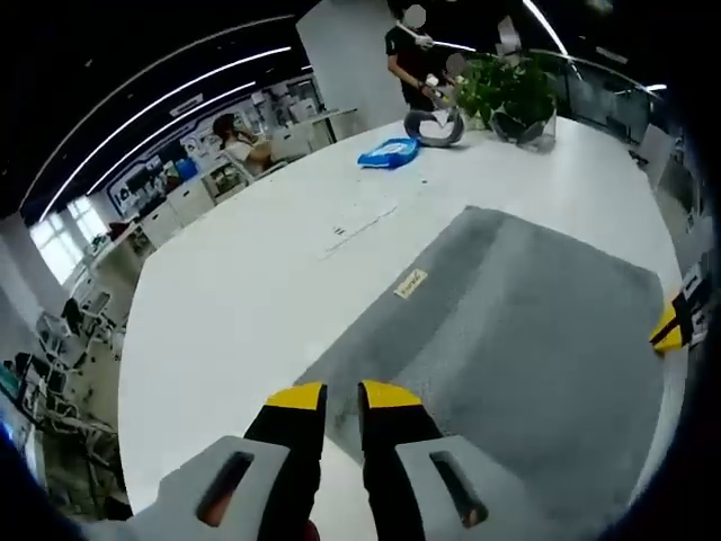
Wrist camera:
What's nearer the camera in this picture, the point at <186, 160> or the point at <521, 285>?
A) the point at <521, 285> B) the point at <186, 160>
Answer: A
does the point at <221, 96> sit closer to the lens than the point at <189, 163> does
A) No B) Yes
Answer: A
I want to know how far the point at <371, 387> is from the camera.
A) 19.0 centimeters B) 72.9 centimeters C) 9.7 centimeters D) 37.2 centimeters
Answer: C
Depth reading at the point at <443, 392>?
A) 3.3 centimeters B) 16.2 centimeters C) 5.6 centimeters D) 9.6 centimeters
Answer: B
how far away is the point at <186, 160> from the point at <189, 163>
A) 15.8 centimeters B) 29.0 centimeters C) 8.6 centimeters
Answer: C
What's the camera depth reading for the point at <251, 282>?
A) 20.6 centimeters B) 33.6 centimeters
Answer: B
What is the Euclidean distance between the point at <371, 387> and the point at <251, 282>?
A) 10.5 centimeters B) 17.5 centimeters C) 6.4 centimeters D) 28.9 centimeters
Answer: D
